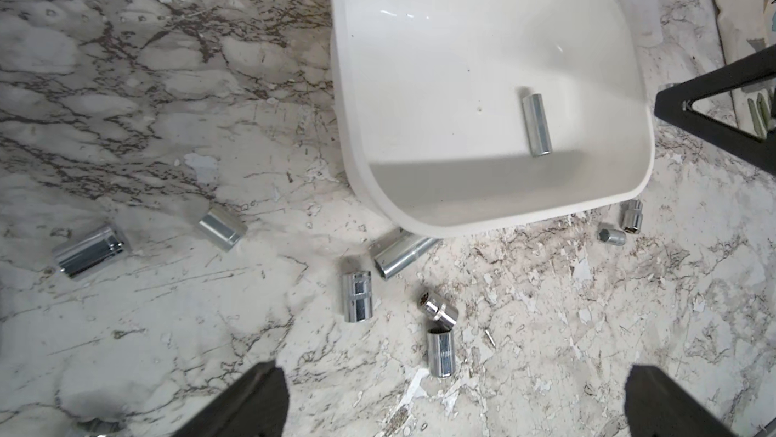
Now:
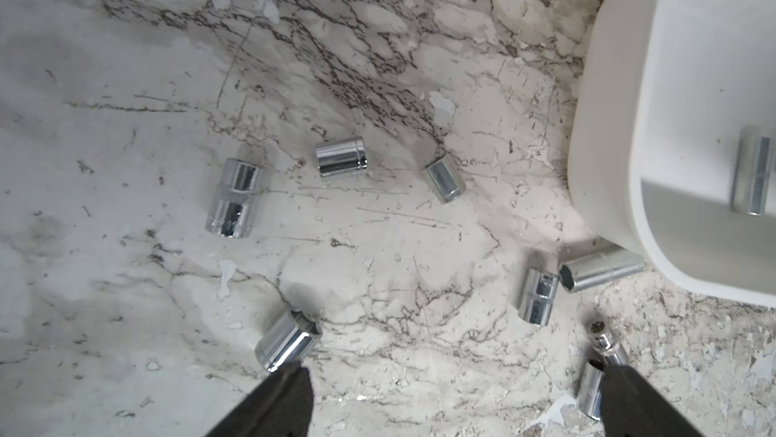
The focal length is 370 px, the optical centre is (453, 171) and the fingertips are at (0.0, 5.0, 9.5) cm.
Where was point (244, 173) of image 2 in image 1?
out of view
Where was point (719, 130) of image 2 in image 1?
[479, 102]
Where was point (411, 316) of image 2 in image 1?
[234, 368]
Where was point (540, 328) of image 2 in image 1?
[374, 322]
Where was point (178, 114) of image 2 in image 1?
out of view
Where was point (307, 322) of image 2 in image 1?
[108, 425]
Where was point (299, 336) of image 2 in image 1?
out of view
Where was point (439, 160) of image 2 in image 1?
[207, 215]
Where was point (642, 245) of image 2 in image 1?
[399, 223]
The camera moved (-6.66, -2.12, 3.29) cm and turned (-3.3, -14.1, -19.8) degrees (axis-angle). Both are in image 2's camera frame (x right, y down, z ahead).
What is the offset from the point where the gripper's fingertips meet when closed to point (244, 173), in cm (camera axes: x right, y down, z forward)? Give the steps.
In image 1: out of view, so can't triangulate
Depth ≈ 15.1 cm
Right of the camera = (x − centre x) × depth / focal length = (244 − 453) × 15.1 / 370 = -8.5 cm
Down from the camera = (y − centre y) × depth / focal length = (173 − 171) × 15.1 / 370 = 0.1 cm
From the fingertips = (right, down, depth) − fingertips = (-8.5, 0.1, 15.1) − (0.0, 5.0, 9.5) = (-8.5, -4.9, 5.6) cm
Would closing now pinch that exact spot? no
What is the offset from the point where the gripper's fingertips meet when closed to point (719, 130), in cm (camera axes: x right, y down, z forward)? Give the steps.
In image 1: (479, 102)
Lens distortion: small
Corrected for the turn = (479, 102) rotated by (3.3, 14.1, 19.8) degrees = (601, 106)
Disparity in x = 601 − 719 = -118 px
Pixels from centre = 601 − 453 = 148 px
Depth = (focal length × move right − pixels from centre × move ahead) / disparity = (370 × (-6.66) − 148 × 3.29) / (-118) = (-2464.2 − 486.92) / (-118) = -2951.12 / (-118) = 25.0 cm
Right of the camera ≈ 18.0 cm
Down from the camera ≈ -2.6 cm
From the fingertips = (right, down, depth) − fingertips = (18.0, -2.6, 25.0) − (0.0, 5.0, 9.5) = (18.0, -7.6, 15.5) cm
Would closing now pinch that exact spot? no
